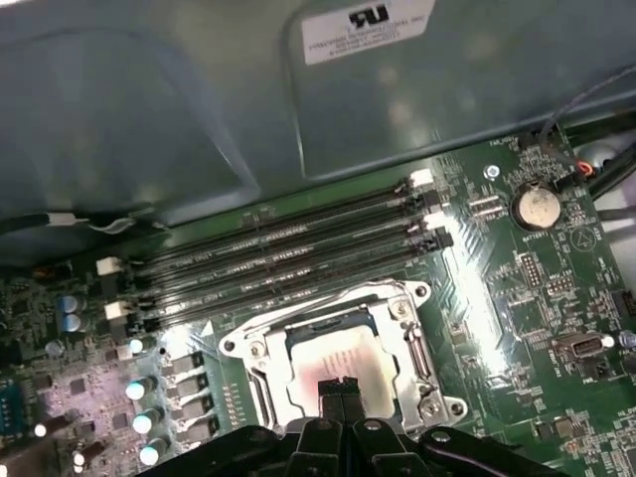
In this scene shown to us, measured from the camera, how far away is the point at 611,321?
7.30 inches

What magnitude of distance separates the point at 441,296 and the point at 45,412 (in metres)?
0.195

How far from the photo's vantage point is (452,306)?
0.614 feet

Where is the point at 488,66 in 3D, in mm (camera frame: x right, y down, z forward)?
(54, -55, 122)

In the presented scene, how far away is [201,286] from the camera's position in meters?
0.188

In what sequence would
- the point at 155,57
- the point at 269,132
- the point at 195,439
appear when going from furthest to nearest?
the point at 195,439 > the point at 269,132 > the point at 155,57

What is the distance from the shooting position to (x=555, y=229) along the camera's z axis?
192mm

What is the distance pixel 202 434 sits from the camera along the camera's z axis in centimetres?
17.6

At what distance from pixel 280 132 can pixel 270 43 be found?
4.6 centimetres

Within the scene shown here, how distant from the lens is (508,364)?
183 mm

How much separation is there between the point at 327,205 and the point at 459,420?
0.386ft

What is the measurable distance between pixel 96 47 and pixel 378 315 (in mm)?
147

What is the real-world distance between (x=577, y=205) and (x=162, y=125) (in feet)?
0.632

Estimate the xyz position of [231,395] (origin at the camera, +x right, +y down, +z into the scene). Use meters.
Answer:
(-0.040, 0.071, 0.183)

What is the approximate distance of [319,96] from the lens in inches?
4.45

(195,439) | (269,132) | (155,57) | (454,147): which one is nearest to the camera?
(155,57)

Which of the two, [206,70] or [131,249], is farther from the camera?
[131,249]

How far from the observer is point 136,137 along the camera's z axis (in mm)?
109

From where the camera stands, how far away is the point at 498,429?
179mm

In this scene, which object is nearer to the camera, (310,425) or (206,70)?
(206,70)

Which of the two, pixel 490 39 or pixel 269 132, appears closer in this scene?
pixel 490 39

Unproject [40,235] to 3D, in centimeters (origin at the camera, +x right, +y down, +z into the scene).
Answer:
(-10.9, -0.3, 15.4)
